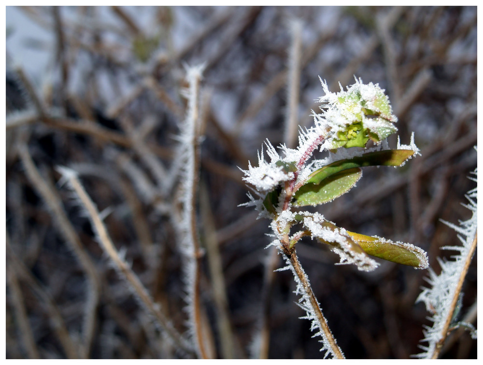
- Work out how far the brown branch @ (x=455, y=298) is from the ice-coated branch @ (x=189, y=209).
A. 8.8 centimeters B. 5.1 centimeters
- A
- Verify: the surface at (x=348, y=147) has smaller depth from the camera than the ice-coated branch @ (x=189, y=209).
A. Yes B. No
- A
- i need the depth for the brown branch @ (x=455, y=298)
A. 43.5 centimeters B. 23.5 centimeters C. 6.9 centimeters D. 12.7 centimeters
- D
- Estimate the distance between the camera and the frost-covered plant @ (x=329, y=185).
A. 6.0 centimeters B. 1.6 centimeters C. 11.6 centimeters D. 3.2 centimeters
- C
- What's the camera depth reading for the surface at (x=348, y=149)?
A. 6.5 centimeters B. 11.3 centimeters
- B
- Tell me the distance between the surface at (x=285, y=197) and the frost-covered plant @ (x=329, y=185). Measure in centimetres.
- 1.2 centimeters
